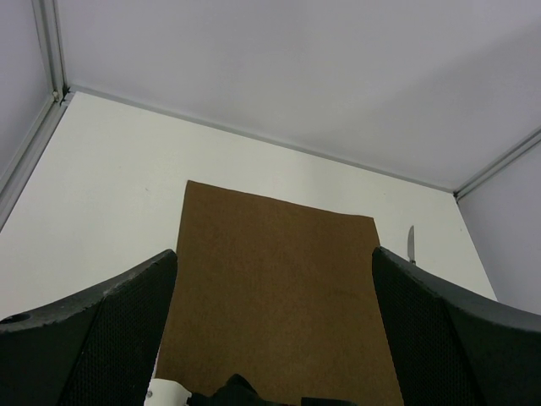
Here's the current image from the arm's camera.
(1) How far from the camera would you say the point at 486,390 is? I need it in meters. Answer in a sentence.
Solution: The point at 486,390 appears at a camera distance of 0.068 m.
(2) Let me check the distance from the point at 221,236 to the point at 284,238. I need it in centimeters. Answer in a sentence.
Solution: The real-world distance between the point at 221,236 and the point at 284,238 is approximately 13.6 cm.
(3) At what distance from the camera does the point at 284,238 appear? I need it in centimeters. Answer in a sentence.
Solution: The depth of the point at 284,238 is 70.8 cm.
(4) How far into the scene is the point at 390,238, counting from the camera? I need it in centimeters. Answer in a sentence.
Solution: The estimated depth of the point at 390,238 from the camera is 82.9 cm.
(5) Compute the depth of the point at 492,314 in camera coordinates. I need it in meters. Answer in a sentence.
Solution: Looking through the camera, the point at 492,314 is about 0.073 m away.
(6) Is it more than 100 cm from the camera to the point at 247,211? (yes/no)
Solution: No.
